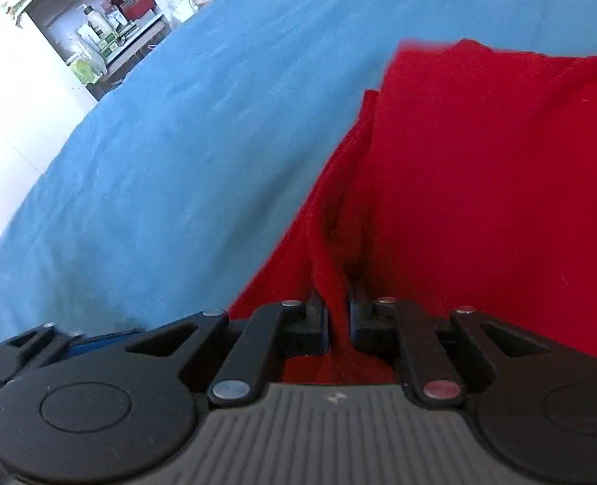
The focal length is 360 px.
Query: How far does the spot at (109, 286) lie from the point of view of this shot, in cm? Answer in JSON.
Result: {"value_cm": 26.5}
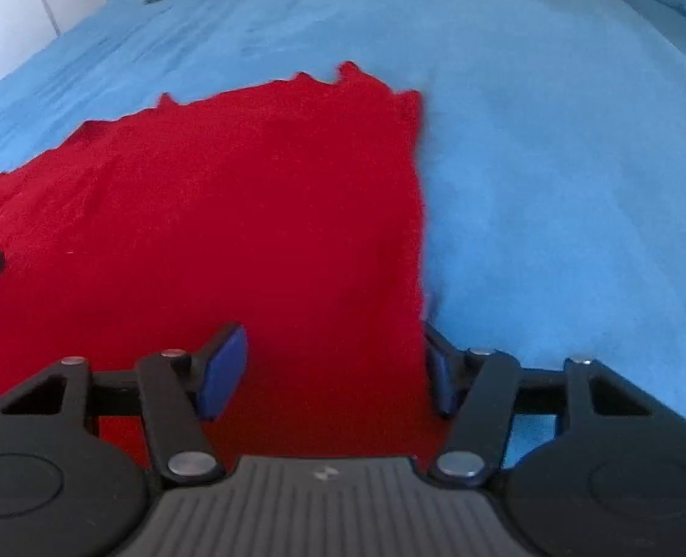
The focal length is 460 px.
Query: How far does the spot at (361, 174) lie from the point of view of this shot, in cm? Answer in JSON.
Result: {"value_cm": 20.6}
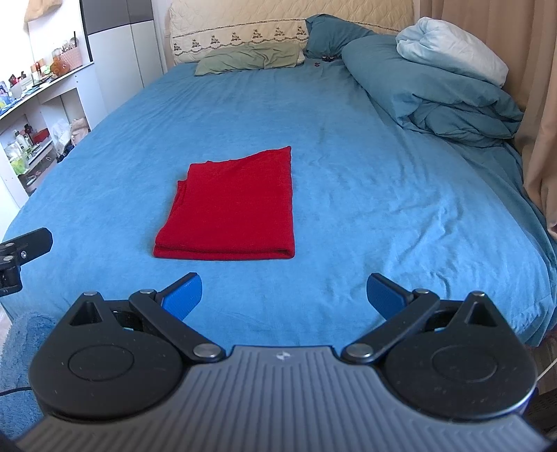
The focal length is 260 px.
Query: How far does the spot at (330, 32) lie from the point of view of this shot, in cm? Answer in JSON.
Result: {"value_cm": 139.6}
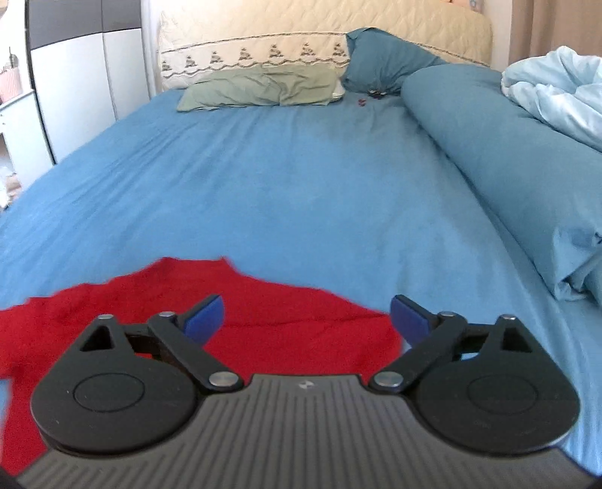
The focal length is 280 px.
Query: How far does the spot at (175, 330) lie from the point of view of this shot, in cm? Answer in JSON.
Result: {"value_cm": 7.8}
